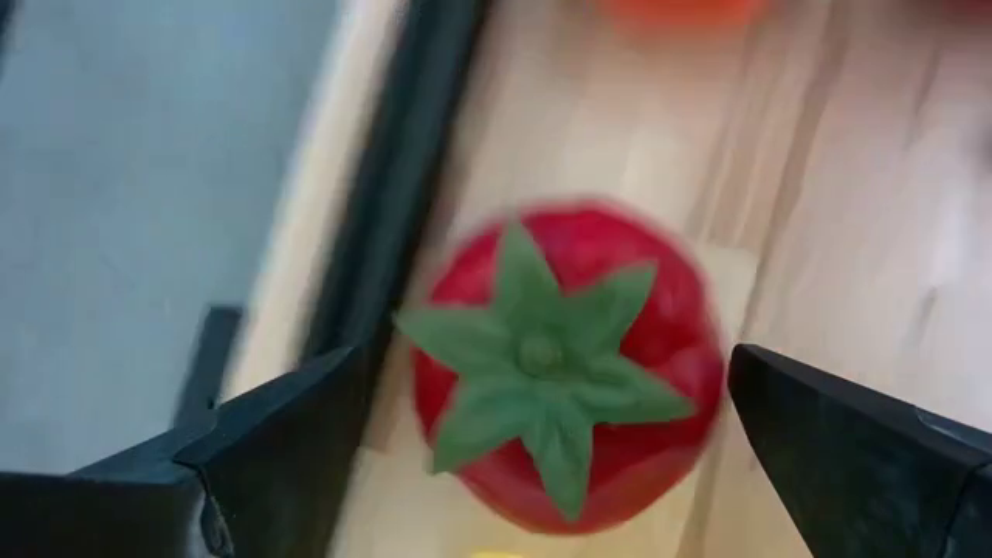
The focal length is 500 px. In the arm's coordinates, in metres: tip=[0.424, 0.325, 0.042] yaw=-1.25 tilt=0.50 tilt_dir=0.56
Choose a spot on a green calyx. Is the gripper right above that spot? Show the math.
Green calyx: at (549, 380)
Where the gripper would land: (547, 371)
Gap right in the picture ≈ 0.001 m
Gap up in the picture ≈ 0.000 m
Picture right, in the arm's axes = (cos(yaw), sin(yaw)) = (cos(-1.25), sin(-1.25)) = (0.315, -0.949)
Picture up, in the arm's axes = (-sin(yaw), cos(yaw)) = (0.949, 0.315)
Move = gap right × picture right + gap up × picture up = 0.001 × (0.315, -0.949) + 0.000 × (0.949, 0.315) = (0.000, -0.001) m
New position = tip + move = (0.424, 0.325) + (0.000, -0.001) = (0.424, 0.324) m
Length of the move = √(0.000² + (-0.001)²) = 0.001 m
Lined up (within 0.02 m)? 0.001 < 0.02, so yes
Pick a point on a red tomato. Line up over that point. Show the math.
Red tomato: at (591, 241)
Where the gripper would land: (547, 371)
Gap right in the picture ≈ 0.009 m
Gap up in the picture ≈ 0.024 m
Picture right, in the arm's axes = (cos(yaw), sin(yaw)) = (cos(-1.25), sin(-1.25)) = (0.315, -0.949)
Picture up, in the arm's axes = (-sin(yaw), cos(yaw)) = (0.949, 0.315)
Move = gap right × picture right + gap up × picture up = 0.009 × (0.315, -0.949) + 0.024 × (0.949, 0.315) = (0.026, -0.001) m
New position = tip + move = (0.424, 0.325) + (0.026, -0.001) = (0.450, 0.324) m
Length of the move = √(0.026² + (-0.001)²) = 0.026 m
Lined up before moving (within 0.02 m)? 0.026 ≥ 0.02, so no
